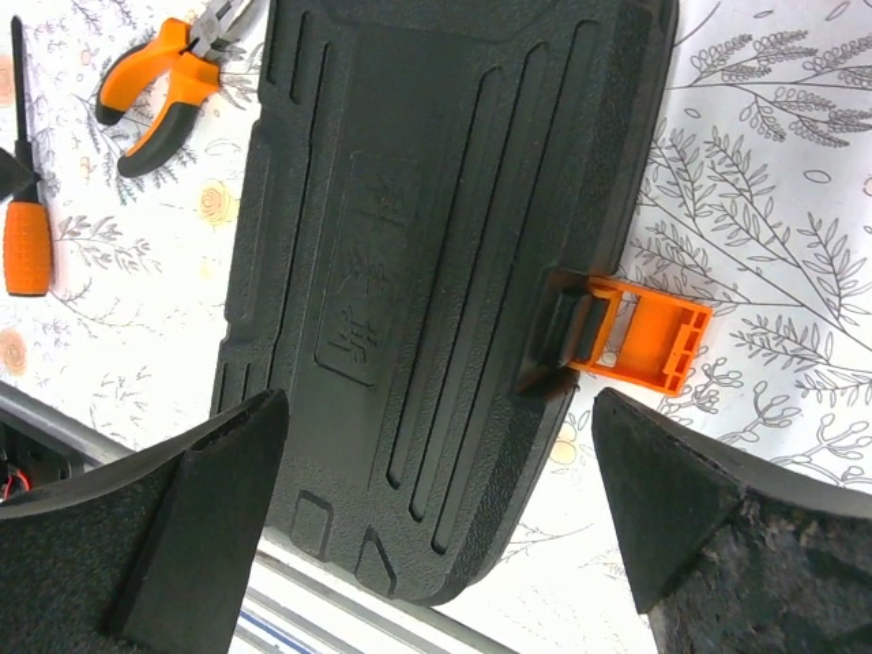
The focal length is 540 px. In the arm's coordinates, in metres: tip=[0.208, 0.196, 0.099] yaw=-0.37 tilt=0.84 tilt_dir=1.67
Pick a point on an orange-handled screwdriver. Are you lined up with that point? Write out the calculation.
Orange-handled screwdriver: at (26, 232)
Spot straight below the gripper: (473, 380)
Gap right in the image ~ -0.352 m
Gap up in the image ~ 0.056 m
Image right, in the arm's axes = (cos(yaw), sin(yaw)) = (cos(-0.37), sin(-0.37)) = (0.932, -0.362)
Image up, in the arm's axes = (-sin(yaw), cos(yaw)) = (0.362, 0.932)
Move = gap right * image right + gap up * image up = -0.352 * (0.932, -0.362) + 0.056 * (0.362, 0.932) = (-0.308, 0.180) m
Target = tip + move = (0.208, 0.196) + (-0.308, 0.180) = (-0.100, 0.376) m
Distance to move = sqrt((-0.308)**2 + 0.180**2) = 0.357 m
Lined up (within 0.02 m)? 0.357 >= 0.02, so no
